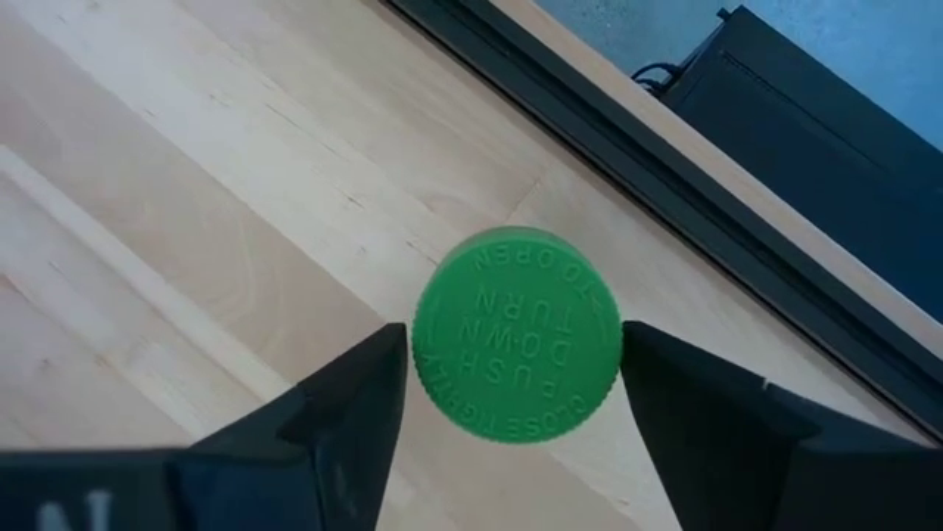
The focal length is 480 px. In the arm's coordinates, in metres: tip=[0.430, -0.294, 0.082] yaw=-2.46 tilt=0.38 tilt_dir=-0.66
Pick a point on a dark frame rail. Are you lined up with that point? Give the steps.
Dark frame rail: at (663, 192)
Spot straight below the gripper: (518, 346)
Error right in the image ≈ 0.051 m
Error up in the image ≈ 0.046 m
Image right, in the arm's axes = (cos(yaw), sin(yaw)) = (cos(-2.46), sin(-2.46)) = (-0.777, -0.630)
Image up, in the arm's axes = (-sin(yaw), cos(yaw)) = (0.630, -0.777)
Move = error right * image right + error up * image up = 0.051 * (-0.777, -0.630) + 0.046 * (0.630, -0.777) = (-0.011, -0.068) m
Target = tip + move = (0.430, -0.294) + (-0.011, -0.068) = (0.419, -0.362) m
Length of the move = sqrt((-0.011)^2 + (-0.068)^2) = 0.069 m
Lined up (within 0.02 m)? 0.069 >= 0.02, so no
